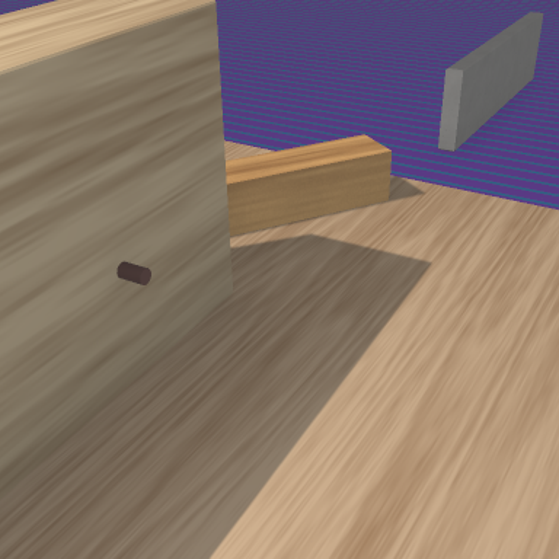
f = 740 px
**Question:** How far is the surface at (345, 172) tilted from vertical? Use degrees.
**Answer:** 0°

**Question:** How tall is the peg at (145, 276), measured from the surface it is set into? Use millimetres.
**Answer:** 7 mm

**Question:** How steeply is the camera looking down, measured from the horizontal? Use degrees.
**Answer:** 31°

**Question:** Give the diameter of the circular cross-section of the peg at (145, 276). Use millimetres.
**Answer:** 4 mm

